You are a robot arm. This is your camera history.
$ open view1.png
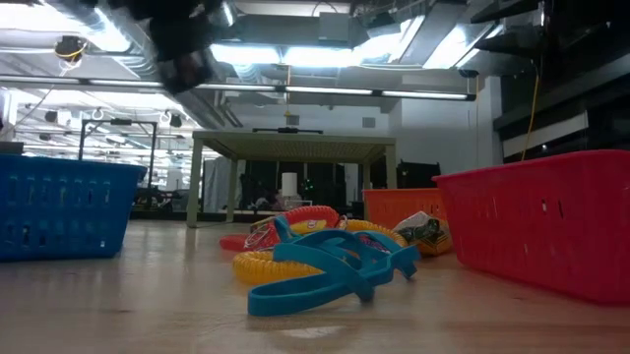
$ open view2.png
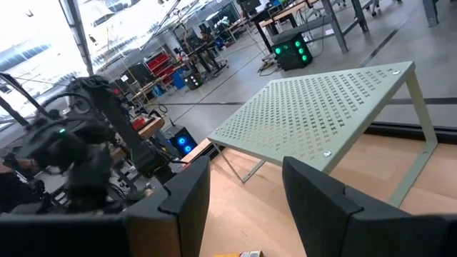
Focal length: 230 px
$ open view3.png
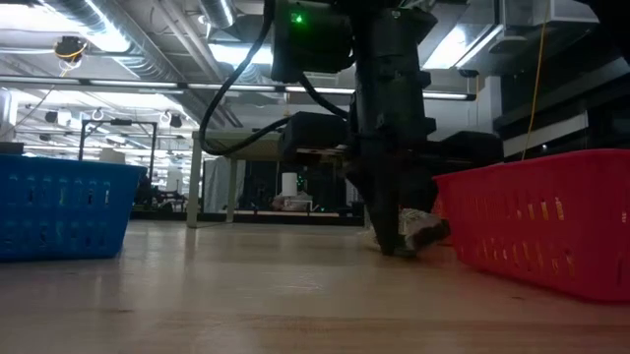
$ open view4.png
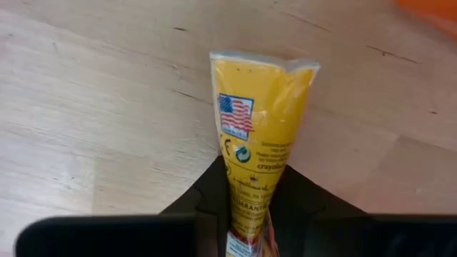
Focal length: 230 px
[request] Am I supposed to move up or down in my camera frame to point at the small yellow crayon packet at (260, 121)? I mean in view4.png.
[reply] up
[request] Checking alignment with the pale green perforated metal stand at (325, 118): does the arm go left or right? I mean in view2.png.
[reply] right
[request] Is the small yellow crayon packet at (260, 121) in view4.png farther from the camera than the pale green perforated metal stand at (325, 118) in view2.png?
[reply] Nope
